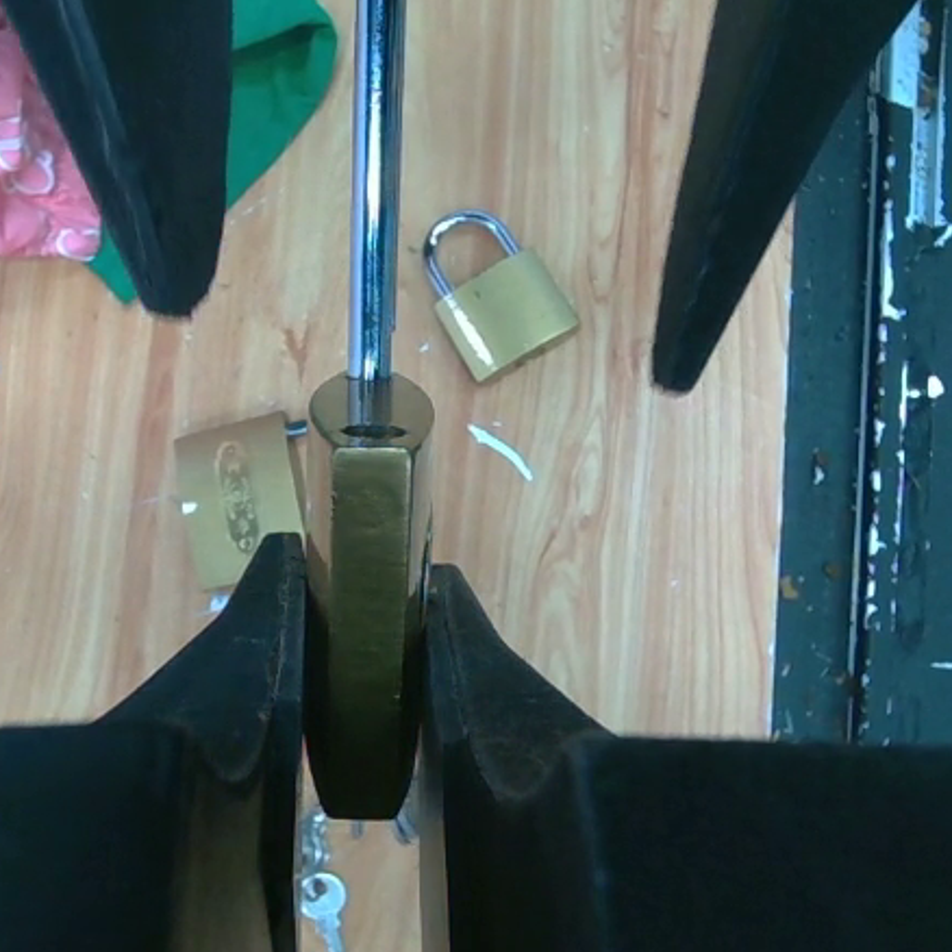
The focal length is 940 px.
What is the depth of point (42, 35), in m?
0.08
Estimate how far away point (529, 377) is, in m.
0.39
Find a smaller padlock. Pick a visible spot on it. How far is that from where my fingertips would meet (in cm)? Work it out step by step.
Where the fingertips would meet: at (379, 574), depth ≈ 14.9 cm
Smaller padlock: at (505, 316), depth ≈ 38.5 cm
Ahead = object depth - fingertip depth = 38.5 - 14.9 = 23.6 cm
Right of the fingertips ≈ 5.0 cm
Down from the fingertips ≈ -7.6 cm
Distance = √(ahead² + right² + down²) = √(23.6² + 5.0² + (-7.6)²) = 25.3 cm
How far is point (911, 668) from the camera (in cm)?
34.5
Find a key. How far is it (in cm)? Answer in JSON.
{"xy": [311, 909], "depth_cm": 5.7}
